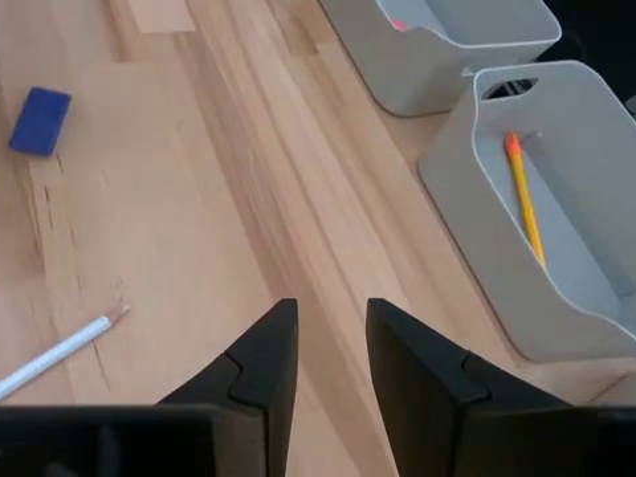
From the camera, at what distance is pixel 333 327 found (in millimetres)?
260

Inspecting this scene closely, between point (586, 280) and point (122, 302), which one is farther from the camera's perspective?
point (586, 280)

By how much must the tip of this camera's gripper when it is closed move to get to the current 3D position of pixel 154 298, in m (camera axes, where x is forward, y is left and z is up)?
(0.119, 0.095, -0.014)

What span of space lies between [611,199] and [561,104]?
0.281 feet

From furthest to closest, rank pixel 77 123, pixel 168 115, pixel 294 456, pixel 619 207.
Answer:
pixel 619 207 → pixel 168 115 → pixel 77 123 → pixel 294 456

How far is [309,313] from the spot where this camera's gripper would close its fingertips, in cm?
15.1

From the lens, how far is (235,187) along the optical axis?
0.277 m

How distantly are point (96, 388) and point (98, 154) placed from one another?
0.137 metres

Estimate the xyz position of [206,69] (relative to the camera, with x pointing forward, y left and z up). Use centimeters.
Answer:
(31.0, 8.2, 12.4)

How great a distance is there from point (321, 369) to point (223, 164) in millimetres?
144

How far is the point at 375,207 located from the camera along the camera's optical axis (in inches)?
12.23

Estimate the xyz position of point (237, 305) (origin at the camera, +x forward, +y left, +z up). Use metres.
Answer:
(0.244, 0.046, -0.038)

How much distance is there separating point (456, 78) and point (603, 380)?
0.245m

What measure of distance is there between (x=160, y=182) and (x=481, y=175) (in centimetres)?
20.3

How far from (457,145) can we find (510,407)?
0.259 meters

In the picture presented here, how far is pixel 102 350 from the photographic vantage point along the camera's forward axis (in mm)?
209

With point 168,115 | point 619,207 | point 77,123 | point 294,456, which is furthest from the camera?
point 619,207

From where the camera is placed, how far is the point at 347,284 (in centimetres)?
27.6

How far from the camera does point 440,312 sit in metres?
0.292

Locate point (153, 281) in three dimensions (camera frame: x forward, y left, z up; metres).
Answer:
(0.233, 0.092, -0.024)

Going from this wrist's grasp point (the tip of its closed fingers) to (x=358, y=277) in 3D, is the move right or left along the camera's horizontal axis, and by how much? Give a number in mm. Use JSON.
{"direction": "right", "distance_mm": 21}

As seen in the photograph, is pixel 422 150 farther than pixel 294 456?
Yes

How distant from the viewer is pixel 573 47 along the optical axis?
190.8 centimetres

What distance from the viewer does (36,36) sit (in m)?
0.272

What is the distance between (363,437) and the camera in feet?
0.780

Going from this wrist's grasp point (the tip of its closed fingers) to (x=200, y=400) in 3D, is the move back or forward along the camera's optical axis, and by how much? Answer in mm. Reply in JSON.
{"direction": "back", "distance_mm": 52}

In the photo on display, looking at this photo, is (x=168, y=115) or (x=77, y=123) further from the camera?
(x=168, y=115)
